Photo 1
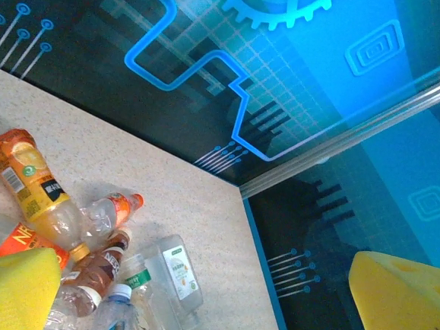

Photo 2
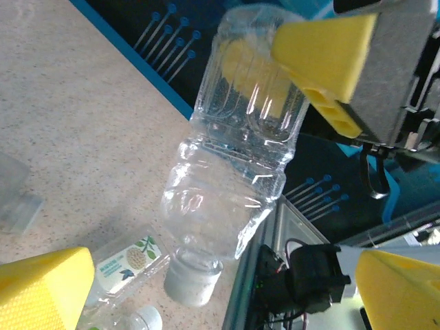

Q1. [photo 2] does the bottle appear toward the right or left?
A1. left

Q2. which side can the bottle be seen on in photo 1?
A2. left

